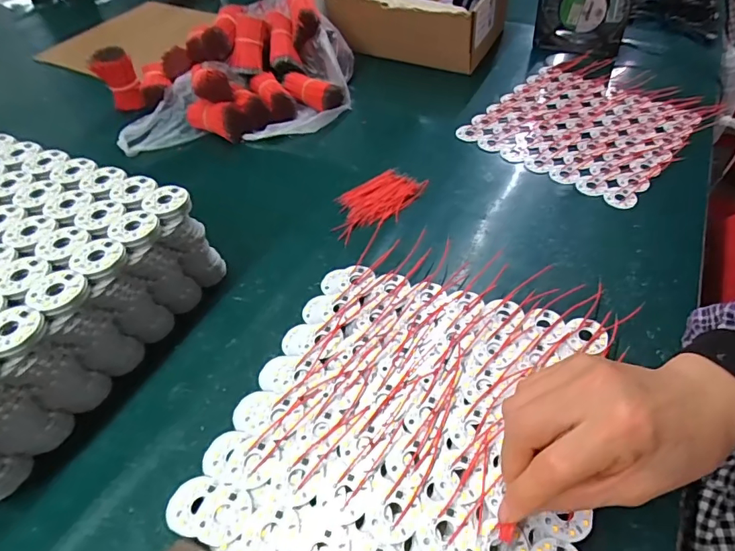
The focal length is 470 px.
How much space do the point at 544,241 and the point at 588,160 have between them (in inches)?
5.23

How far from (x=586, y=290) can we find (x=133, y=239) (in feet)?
1.103

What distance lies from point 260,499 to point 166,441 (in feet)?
0.281

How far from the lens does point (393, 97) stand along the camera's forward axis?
0.604 m

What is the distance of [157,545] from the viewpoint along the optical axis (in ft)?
0.969

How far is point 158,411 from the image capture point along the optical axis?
1.156ft

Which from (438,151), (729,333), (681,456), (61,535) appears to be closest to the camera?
(681,456)

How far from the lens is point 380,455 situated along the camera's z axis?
0.297 metres

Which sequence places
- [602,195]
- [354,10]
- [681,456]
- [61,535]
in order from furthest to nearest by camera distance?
[354,10] → [602,195] → [61,535] → [681,456]

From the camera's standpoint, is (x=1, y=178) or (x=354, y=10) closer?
(x=1, y=178)

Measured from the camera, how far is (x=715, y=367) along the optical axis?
0.813 feet

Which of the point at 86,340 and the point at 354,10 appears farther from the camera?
the point at 354,10

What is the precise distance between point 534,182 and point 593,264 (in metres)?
0.115

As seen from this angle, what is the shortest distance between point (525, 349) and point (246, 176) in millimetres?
351

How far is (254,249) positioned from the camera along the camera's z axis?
449mm

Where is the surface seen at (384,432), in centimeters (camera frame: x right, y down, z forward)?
(1.3, 10.0, 30.6)

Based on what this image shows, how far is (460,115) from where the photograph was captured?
0.555m

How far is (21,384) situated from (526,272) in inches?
13.97

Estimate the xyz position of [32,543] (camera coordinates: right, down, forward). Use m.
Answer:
(-0.190, 0.154, 0.307)

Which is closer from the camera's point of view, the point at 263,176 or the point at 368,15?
the point at 263,176

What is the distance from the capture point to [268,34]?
22.89 inches

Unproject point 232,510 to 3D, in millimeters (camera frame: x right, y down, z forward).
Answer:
(-75, 135, 289)

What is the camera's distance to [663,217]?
1.360 ft
